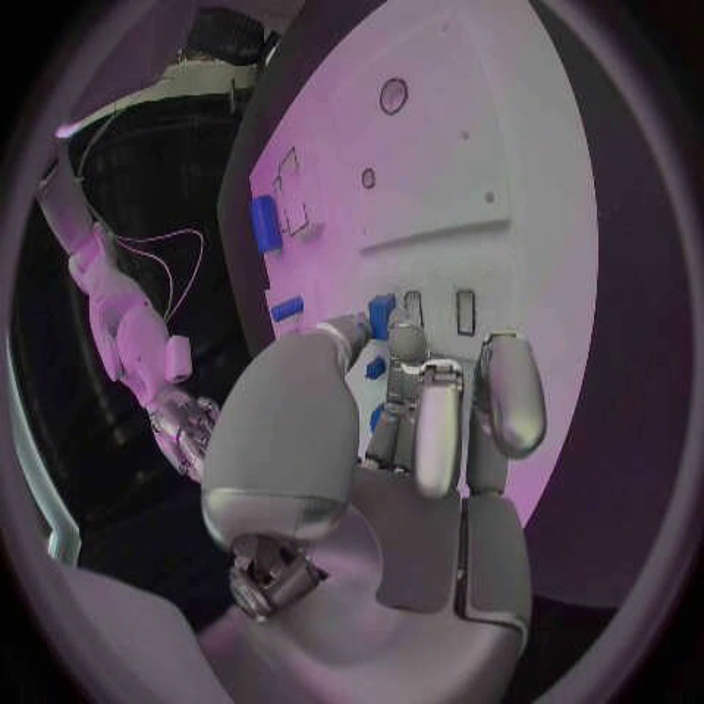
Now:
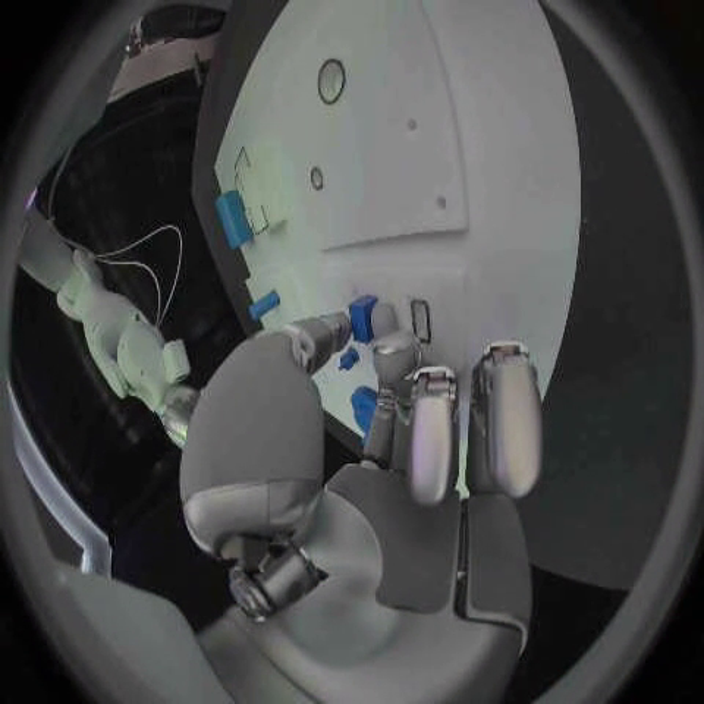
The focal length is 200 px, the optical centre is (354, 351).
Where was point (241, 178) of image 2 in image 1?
[282, 180]
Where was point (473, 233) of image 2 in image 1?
[515, 225]
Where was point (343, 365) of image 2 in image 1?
[370, 374]
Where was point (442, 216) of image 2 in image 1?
[489, 209]
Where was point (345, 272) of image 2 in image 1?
[385, 269]
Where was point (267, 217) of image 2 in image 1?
[308, 215]
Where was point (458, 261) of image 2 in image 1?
[500, 253]
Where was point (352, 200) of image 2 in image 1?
[403, 196]
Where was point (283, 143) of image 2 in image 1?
[336, 145]
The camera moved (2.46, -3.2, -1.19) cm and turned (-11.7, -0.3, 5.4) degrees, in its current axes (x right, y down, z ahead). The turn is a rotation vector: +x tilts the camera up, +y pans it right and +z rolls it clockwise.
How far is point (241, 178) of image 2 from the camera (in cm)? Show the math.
In image 1: (282, 180)
Lens distortion: too large to triangulate
Depth by eye ≈ 15.6 cm
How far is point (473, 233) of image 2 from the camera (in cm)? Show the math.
In image 1: (515, 225)
Lens distortion: too large to triangulate
Depth by eye ≈ 7.7 cm
